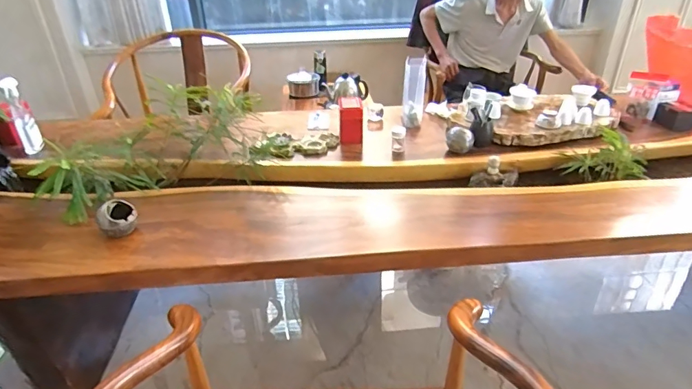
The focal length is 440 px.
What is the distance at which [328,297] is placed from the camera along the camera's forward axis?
1.794m

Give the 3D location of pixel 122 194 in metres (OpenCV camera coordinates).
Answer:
(-0.640, 0.001, 1.270)

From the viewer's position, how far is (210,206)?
1219mm

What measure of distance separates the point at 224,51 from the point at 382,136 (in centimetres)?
113.2

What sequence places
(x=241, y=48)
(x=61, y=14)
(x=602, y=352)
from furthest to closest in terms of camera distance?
(x=61, y=14) > (x=241, y=48) > (x=602, y=352)

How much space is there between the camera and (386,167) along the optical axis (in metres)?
1.456

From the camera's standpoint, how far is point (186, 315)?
0.865m

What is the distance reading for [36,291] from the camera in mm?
1013

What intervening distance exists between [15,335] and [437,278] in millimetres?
1490

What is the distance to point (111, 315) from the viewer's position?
1.695 m

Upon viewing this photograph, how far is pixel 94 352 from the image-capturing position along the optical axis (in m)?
1.641

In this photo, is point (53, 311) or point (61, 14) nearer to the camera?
point (53, 311)

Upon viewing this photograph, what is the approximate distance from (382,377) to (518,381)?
941 millimetres

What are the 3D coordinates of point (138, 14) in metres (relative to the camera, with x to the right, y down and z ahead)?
(-1.138, -0.987, 2.437)

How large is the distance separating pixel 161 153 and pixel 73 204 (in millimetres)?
356

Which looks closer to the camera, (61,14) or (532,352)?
(532,352)

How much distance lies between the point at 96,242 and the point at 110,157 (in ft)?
1.044

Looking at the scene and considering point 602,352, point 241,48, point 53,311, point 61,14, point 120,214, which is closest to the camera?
point 120,214

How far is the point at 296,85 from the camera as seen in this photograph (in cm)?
208.5

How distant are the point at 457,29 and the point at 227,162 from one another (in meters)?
1.409

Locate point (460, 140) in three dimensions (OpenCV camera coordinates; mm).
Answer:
(374, -176, 1452)

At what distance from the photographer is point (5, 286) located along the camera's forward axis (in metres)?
0.996

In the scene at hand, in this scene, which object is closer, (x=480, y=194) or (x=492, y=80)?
(x=480, y=194)
